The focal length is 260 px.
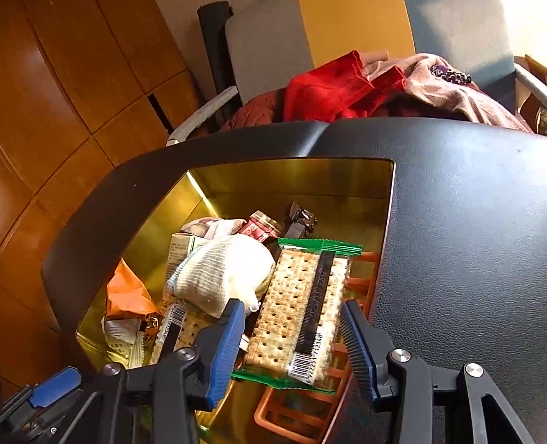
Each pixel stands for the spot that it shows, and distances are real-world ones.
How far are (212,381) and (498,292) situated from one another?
0.719 ft

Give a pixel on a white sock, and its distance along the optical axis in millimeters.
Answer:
(224, 275), 149 millimeters

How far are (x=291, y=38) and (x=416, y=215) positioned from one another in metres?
0.910

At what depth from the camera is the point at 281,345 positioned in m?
0.137

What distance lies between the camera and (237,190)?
346 millimetres

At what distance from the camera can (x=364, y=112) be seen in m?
0.543

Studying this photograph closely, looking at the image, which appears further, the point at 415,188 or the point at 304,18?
the point at 304,18

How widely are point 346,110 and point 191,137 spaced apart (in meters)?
0.602

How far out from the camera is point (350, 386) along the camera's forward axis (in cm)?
10.7

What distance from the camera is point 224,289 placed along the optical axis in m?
0.146

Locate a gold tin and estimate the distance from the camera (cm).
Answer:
(291, 179), 29.0 cm

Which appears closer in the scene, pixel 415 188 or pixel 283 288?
pixel 283 288

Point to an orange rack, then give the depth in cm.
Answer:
[304,417], 13.1 cm

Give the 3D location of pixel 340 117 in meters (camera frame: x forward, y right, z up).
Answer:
(0.556, 0.154, 0.248)

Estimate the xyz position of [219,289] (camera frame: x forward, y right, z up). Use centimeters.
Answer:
(14.7, -3.2, -3.9)

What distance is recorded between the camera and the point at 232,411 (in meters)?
0.162

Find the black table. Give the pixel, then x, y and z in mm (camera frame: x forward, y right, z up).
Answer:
(501, 258), at (162, 204, -29)

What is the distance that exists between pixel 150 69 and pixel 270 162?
1346 mm

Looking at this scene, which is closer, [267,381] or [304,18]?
[267,381]

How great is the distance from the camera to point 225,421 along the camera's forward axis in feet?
0.516

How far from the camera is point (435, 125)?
329mm
